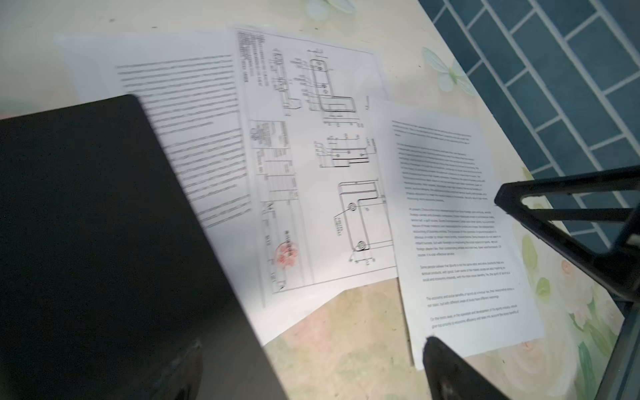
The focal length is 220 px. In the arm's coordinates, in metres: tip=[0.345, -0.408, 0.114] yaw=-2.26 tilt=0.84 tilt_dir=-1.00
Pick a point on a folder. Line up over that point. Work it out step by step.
Folder: at (86, 225)
Where the gripper would land: (269, 324)
Gap right in the image: about -0.135 m
Gap up in the image: about 0.065 m
Image right, in the arm's axes = (cos(yaw), sin(yaw)) = (cos(-2.26), sin(-2.26)) = (-0.636, -0.772)
Image up, in the arm's axes = (-sin(yaw), cos(yaw)) = (0.772, -0.636)
Move = gap right * image right + gap up * image up = -0.135 * (-0.636, -0.772) + 0.065 * (0.772, -0.636) = (0.136, 0.063) m
Goal = tip + move = (0.345, -0.408) + (0.136, 0.063) = (0.481, -0.345) m
Length of the move = sqrt(0.136^2 + 0.063^2) = 0.150 m
Lined up already (within 0.02 m)? 0.150 >= 0.02, so no
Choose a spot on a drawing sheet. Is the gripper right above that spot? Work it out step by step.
Drawing sheet: at (312, 173)
Where the gripper would land: (269, 324)
Gap right in the image: about 0.036 m
Gap up in the image: about 0.134 m
Image right, in the arm's axes = (cos(yaw), sin(yaw)) = (cos(-2.26), sin(-2.26)) = (-0.636, -0.772)
Image up, in the arm's axes = (-sin(yaw), cos(yaw)) = (0.772, -0.636)
Move = gap right * image right + gap up * image up = 0.036 * (-0.636, -0.772) + 0.134 * (0.772, -0.636) = (0.081, -0.113) m
Goal = tip + move = (0.345, -0.408) + (0.081, -0.113) = (0.426, -0.521) m
Length of the move = sqrt(0.081^2 + (-0.113)^2) = 0.139 m
Lined up (within 0.02 m)? 0.139 >= 0.02, so no
